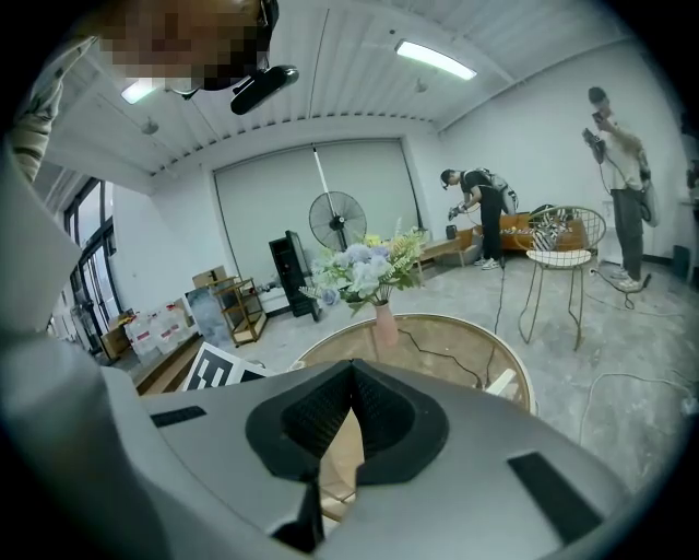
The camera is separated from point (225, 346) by 1.67 m.
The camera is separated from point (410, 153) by 2.56 m.
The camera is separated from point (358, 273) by 0.34 m.
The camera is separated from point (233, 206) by 2.11 m.
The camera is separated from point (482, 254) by 2.12 m.
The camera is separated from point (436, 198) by 2.75 m.
